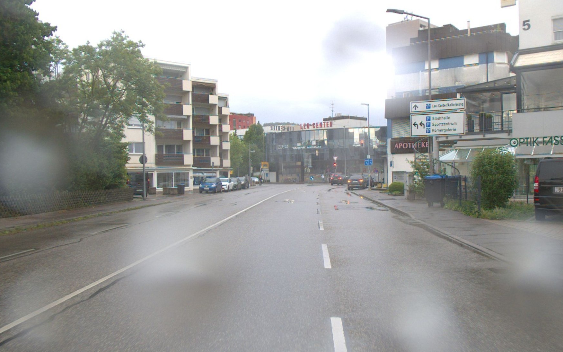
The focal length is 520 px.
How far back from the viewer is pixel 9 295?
272 inches

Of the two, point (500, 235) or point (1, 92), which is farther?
point (1, 92)

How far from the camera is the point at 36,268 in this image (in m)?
9.16

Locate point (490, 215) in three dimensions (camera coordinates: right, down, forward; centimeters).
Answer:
(678, 123, 1670)

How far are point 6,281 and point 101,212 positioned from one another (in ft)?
53.8

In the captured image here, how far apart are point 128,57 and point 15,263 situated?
63.7 ft

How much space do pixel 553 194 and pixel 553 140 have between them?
406 inches

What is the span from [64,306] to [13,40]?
50.3 feet

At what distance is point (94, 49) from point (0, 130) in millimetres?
7986

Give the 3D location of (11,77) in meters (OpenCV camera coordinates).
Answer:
(-9.72, -3.39, 18.90)

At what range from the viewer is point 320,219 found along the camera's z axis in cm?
1796

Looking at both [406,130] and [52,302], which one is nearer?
[52,302]

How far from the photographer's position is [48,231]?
1724 cm

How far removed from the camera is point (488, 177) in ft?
60.0

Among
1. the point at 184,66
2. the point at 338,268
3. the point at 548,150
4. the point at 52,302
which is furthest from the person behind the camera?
the point at 184,66

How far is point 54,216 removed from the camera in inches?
888

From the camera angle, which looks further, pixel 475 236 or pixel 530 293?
pixel 475 236

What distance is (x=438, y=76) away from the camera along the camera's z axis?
5448 cm

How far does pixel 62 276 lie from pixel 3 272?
1.45m

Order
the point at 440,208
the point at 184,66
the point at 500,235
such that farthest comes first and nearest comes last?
the point at 184,66 → the point at 440,208 → the point at 500,235

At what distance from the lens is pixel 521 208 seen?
63.1 ft

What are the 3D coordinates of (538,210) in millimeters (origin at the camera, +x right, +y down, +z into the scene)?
(8339, 1066, 16635)

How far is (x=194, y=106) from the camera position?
73129 mm
